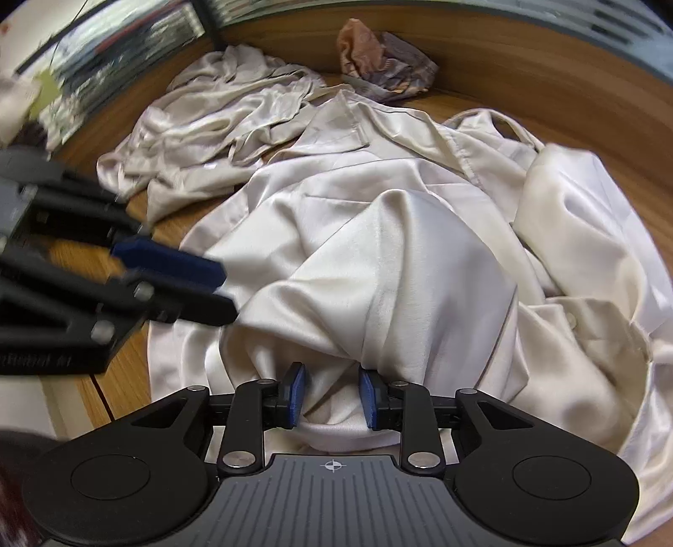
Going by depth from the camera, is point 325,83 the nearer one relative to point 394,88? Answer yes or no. no
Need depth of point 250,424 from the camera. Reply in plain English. Roughly 6.9 centimeters.
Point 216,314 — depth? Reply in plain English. The depth is 13.0 centimeters.
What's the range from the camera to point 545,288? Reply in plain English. 17.1 centimeters or so.
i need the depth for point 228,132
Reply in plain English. I'd estimate 38.2 centimeters.
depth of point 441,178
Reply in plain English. Roughly 22.0 centimeters.
